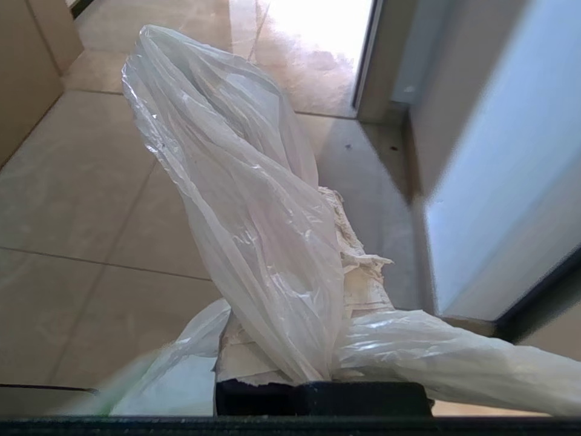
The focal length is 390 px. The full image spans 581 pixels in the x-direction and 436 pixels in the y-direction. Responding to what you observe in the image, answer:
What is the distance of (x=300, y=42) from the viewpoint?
150.3cm

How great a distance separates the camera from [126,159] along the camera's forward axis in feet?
3.478

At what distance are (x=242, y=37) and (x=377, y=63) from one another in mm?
673

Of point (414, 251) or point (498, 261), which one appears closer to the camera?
point (498, 261)

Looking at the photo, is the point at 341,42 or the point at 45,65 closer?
the point at 45,65

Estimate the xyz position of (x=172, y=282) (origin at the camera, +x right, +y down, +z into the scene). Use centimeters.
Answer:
(-25.9, 14.0, 83.7)

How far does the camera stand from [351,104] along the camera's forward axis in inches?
50.02

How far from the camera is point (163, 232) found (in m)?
0.916

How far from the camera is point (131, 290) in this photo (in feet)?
2.682

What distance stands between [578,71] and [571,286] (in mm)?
304

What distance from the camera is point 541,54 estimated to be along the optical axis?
537 mm

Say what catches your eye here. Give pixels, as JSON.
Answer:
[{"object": "trash bag", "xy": [253, 212]}]

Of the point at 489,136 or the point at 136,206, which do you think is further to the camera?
the point at 136,206

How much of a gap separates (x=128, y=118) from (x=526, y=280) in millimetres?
1097

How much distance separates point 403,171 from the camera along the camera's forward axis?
3.594ft

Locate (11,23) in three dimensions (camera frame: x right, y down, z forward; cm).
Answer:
(-74.0, -51.5, 98.6)

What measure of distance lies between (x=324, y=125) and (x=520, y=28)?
25.49 inches

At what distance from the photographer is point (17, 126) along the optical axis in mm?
1040
